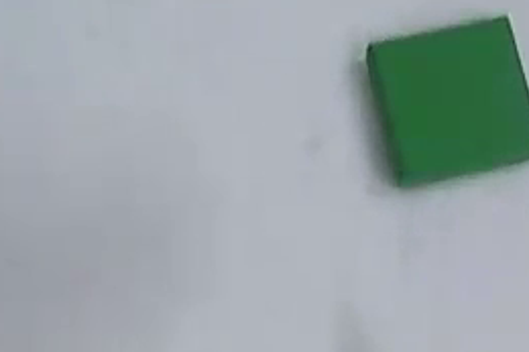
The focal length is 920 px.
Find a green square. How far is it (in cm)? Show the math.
Location: (454, 98)
Edge pixels: (375, 119), (528, 83)
Span in the image = sqrt((528 - 375)^2 + (119 - 83)^2) = 157 px
Actual span: about 3.7 cm
Distance from the camera = focal length * actual span / span in the image = 920 * 3.7 / 157 = 21.7 cm
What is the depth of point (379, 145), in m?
0.220
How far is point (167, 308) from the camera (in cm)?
21.0
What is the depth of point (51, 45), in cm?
22.5
